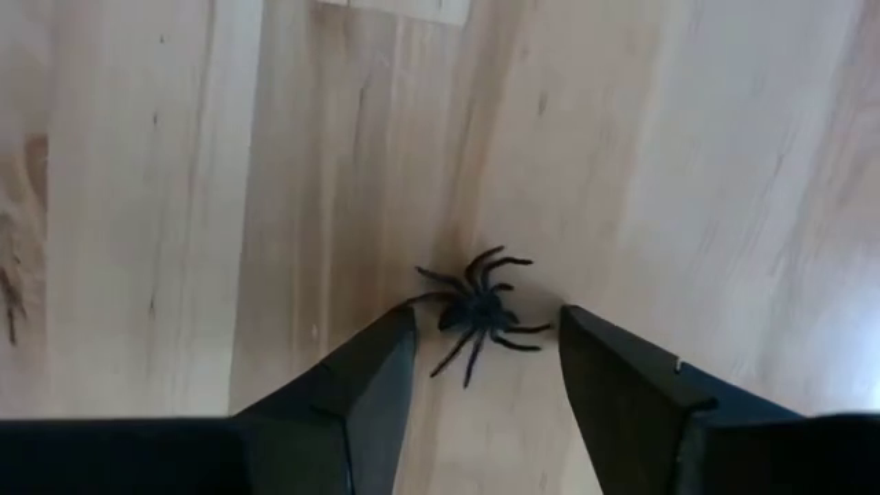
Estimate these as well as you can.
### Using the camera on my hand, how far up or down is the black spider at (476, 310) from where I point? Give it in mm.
4 up

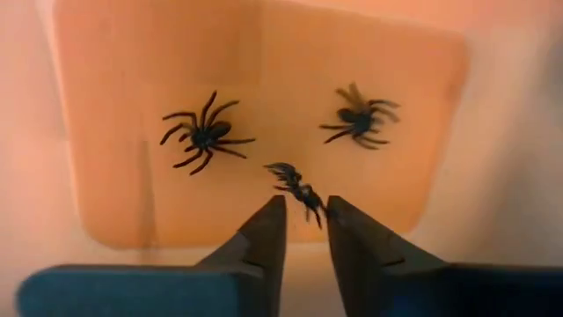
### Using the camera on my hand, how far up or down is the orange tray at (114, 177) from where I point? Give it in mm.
9 up

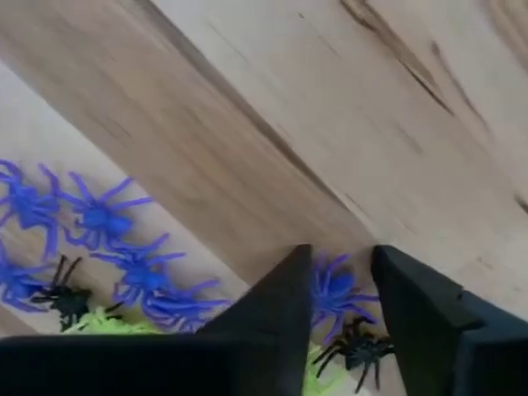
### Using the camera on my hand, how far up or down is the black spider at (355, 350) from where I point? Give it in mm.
33 down

